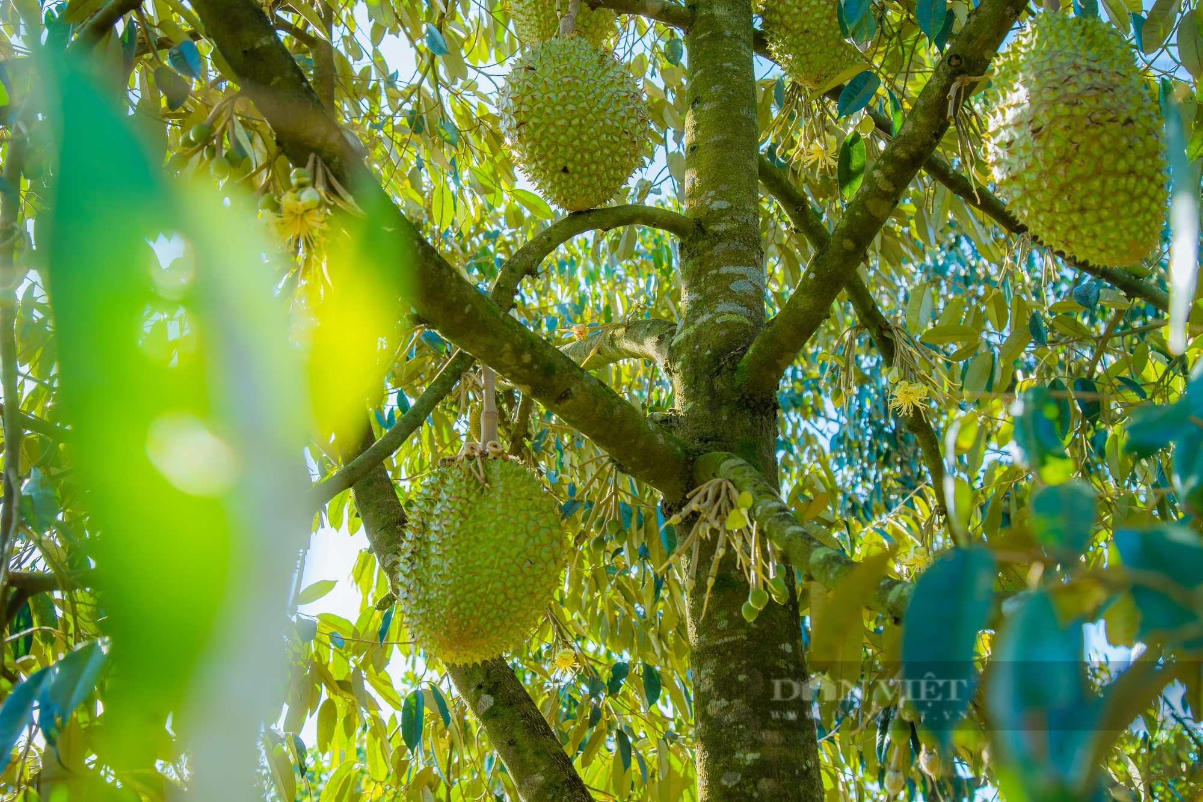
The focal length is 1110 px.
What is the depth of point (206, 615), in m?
0.802
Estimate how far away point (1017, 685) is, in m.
0.559
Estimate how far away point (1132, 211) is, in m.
1.040
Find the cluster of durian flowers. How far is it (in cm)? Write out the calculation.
Location: (731, 535)
Edges: (694, 488), (766, 603)
Span in the image = sqrt((766 - 694)**2 + (603 - 488)**2) = 136 px
Physical span ~ 14.0 cm
Distance = focal length * physical span / span in the image = 1110 * 14.0 / 136 = 114.3 cm
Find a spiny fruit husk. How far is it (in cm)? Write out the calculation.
Location: (1078, 142)
Edges: (1046, 12), (1109, 264)
Span in the image = sqrt((1109 - 1046)**2 + (264 - 12)**2) = 260 px
Physical span ~ 24.6 cm
Distance = focal length * physical span / span in the image = 1110 * 24.6 / 260 = 105.0 cm
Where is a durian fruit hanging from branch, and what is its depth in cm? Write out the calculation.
Location: (479, 550)
Edges: (462, 661), (491, 370)
Span in the image = sqrt((491 - 462)**2 + (661 - 370)**2) = 292 px
Physical span ~ 32.0 cm
Distance = focal length * physical span / span in the image = 1110 * 32.0 / 292 = 121.6 cm
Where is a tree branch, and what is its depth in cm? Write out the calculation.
Location: (504, 305)
Edges: (313, 504), (634, 204)
Span in the image = sqrt((634 - 313)**2 + (504 - 204)**2) = 439 px
Physical span ~ 47.2 cm
Distance = focal length * physical span / span in the image = 1110 * 47.2 / 439 = 119.3 cm
